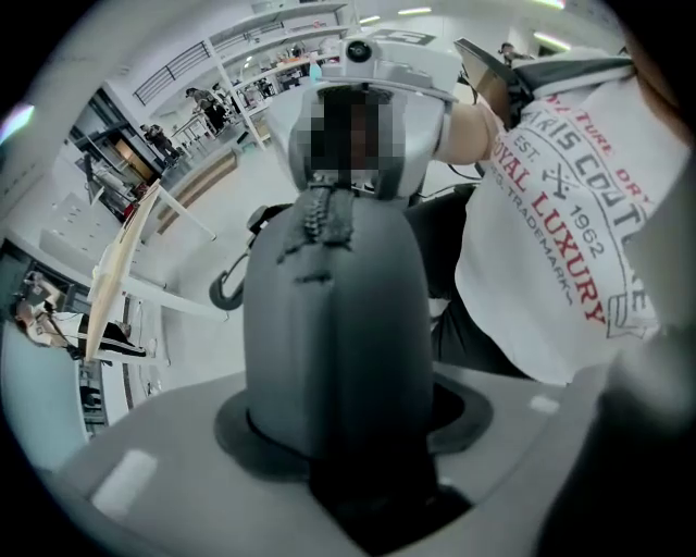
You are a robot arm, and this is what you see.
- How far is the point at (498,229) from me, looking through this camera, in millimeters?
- The camera is 182 millimeters from the point at (498,229).
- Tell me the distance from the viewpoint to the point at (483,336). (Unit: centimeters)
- It's about 25 centimeters away.
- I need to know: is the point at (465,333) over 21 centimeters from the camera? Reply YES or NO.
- YES
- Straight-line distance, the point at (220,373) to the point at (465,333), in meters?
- 1.27 meters or so.
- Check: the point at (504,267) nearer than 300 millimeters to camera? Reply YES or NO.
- YES
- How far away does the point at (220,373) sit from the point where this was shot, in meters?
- 0.78 meters or so.
